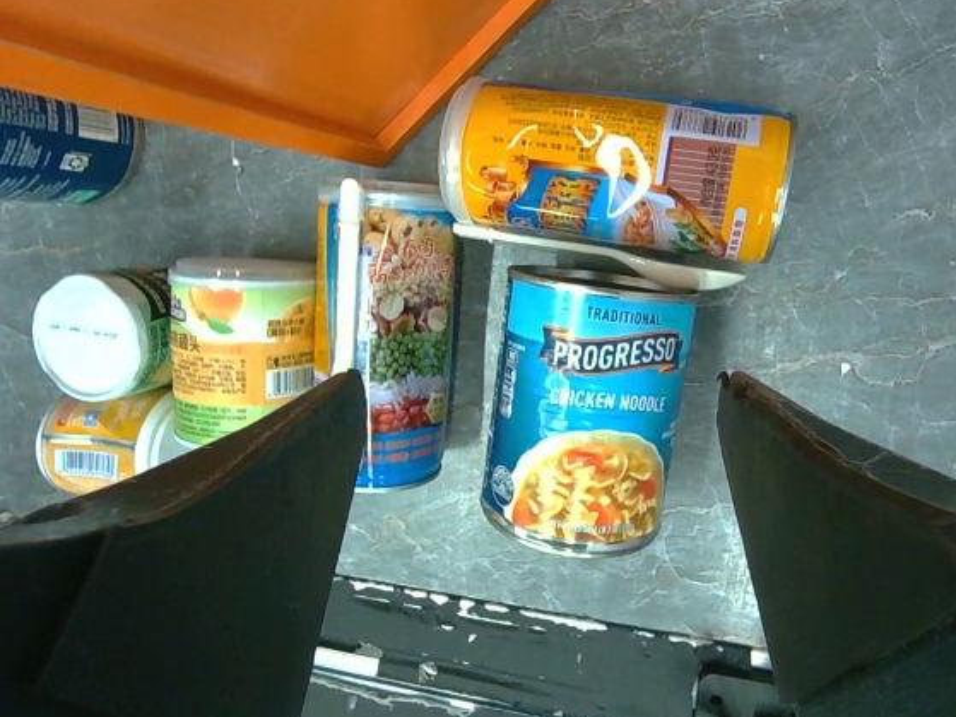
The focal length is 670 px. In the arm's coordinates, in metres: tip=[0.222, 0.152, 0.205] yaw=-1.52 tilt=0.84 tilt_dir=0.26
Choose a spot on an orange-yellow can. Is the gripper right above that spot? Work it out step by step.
Orange-yellow can: at (678, 177)
Where the gripper would land: (606, 341)
Error right in the picture ≈ 0.025 m
Error up in the picture ≈ 0.065 m
Picture right, in the arm's axes = (cos(yaw), sin(yaw)) = (cos(-1.52), sin(-1.52)) = (0.051, -0.999)
Picture up, in the arm's axes = (-sin(yaw), cos(yaw)) = (0.999, 0.051)
Move = error right × picture right + error up × picture up = 0.025 × (0.051, -0.999) + 0.065 × (0.999, 0.051) = (0.066, -0.022) m
Goal = tip + move = (0.222, 0.152) + (0.066, -0.022) = (0.288, 0.130) m
Distance to move = √(0.066² + (-0.022)²) = 0.070 m
Lined up (within 0.02 m)? 0.070 ≥ 0.02, so no
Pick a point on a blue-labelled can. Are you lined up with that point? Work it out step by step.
Blue-labelled can: at (407, 242)
Where the gripper would land: (606, 341)
Error right in the picture ≈ -0.093 m
Error up in the picture ≈ 0.040 m
Picture right, in the arm's axes = (cos(yaw), sin(yaw)) = (cos(-1.52), sin(-1.52)) = (0.051, -0.999)
Picture up, in the arm's axes = (-sin(yaw), cos(yaw)) = (0.999, 0.051)
Move = error right × picture right + error up × picture up = -0.093 × (0.051, -0.999) + 0.040 × (0.999, 0.051) = (0.035, 0.095) m
Goal = tip + move = (0.222, 0.152) + (0.035, 0.095) = (0.257, 0.247) m
Distance to move = √(0.035² + 0.095²) = 0.101 m
Lined up (within 0.02 m)? 0.101 ≥ 0.02, so no
